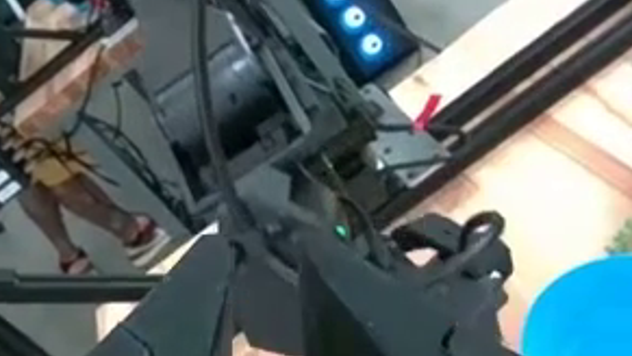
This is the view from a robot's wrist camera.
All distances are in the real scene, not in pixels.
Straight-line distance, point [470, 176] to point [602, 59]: 0.160 metres.
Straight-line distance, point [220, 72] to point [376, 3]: 1.933 metres.
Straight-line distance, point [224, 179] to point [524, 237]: 0.377 metres.
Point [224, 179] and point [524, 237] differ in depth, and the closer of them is point [224, 179].
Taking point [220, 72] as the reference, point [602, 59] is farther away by 0.341 metres.
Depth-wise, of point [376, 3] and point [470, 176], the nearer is point [470, 176].
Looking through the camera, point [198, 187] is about 0.337 metres away.
